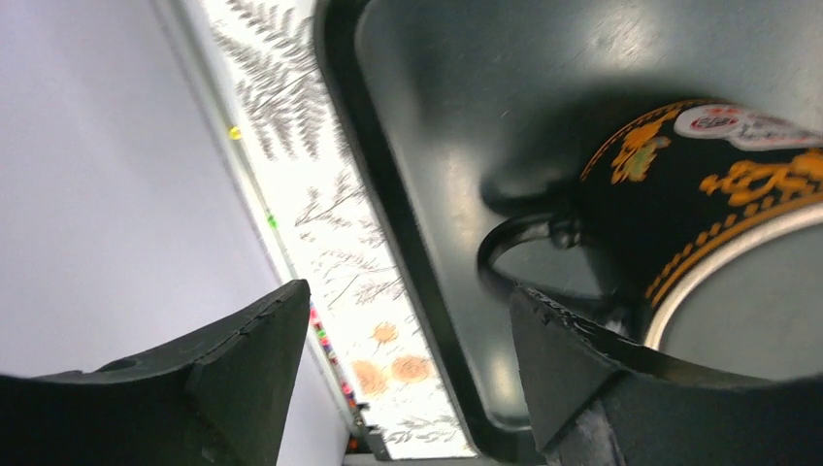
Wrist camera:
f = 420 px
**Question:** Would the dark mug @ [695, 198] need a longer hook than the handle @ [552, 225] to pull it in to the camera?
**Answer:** no

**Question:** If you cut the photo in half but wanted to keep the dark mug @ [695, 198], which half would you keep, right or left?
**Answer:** right

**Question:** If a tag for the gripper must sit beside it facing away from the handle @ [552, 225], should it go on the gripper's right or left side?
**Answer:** left

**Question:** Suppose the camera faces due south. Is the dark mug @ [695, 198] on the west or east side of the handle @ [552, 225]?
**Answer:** west

